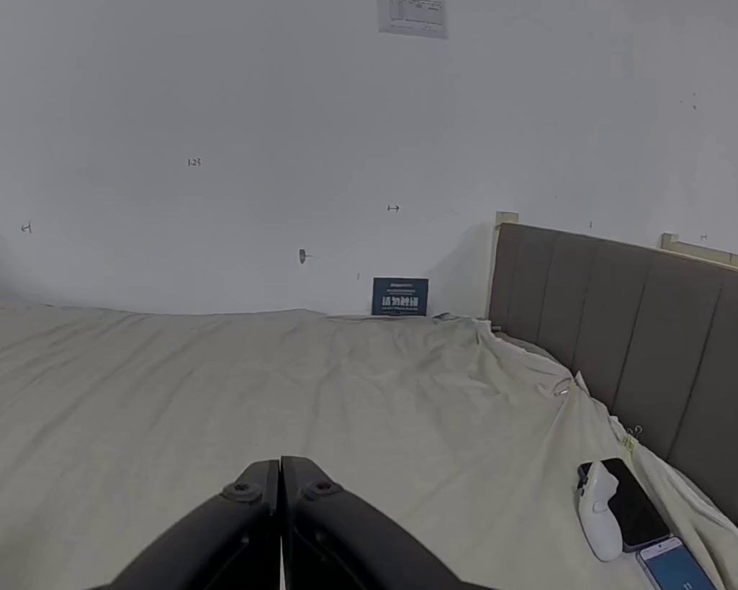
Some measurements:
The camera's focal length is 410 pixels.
pixel (181, 444)-to-pixel (238, 359) depth gap (inches) = 13
farther from viewpoint pixel (145, 437) vs pixel (485, 278) = pixel (485, 278)
camera range to pixel (93, 442) (inches) = 18
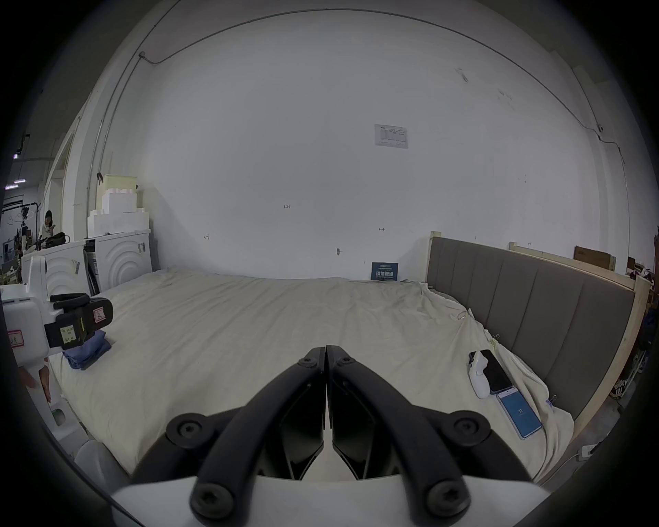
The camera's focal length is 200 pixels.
pixel (396, 296)-to-pixel (199, 238) depth gap (inches) = 15
farther from viewpoint pixel (439, 151) vs pixel (304, 303) = pixel (439, 151)
camera range to pixel (488, 180) (inches) = 42
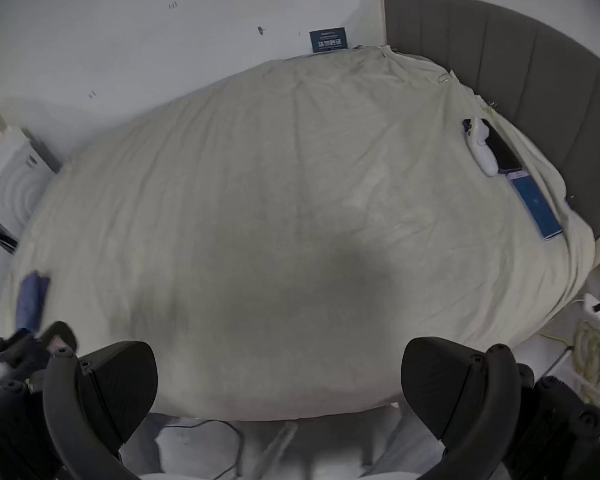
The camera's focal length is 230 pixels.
farther from viewpoint pixel (433, 206) vs pixel (203, 179) = pixel (203, 179)
camera range to pixel (279, 232) (inches) = 13
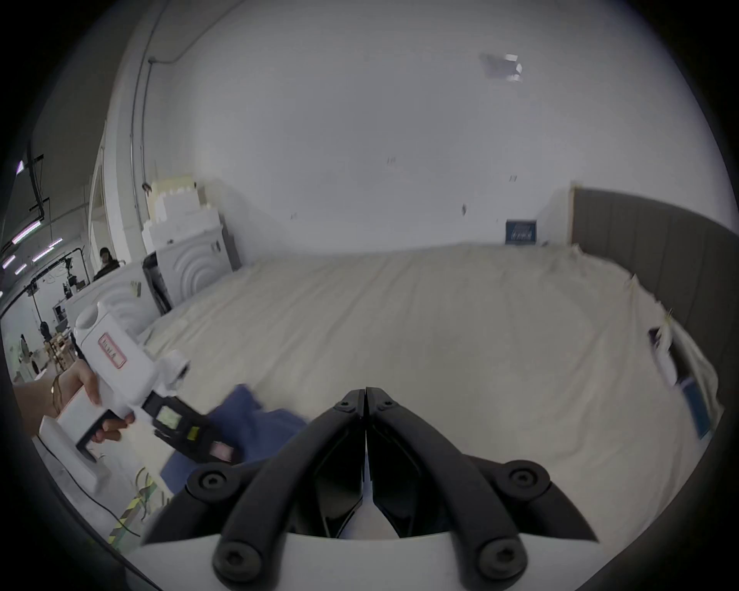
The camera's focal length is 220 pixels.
farther from viewpoint pixel (440, 204) vs pixel (385, 404) = pixel (440, 204)
camera range to pixel (269, 462) (inches) = 2
